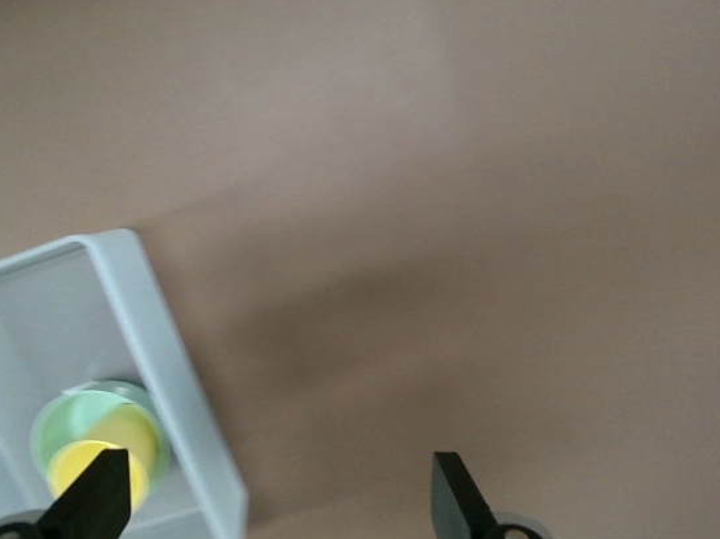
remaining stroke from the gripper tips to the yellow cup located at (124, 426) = 11.1 in.
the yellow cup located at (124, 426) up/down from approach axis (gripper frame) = 4.1 in down.
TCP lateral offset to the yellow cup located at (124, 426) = 6.3 in left.
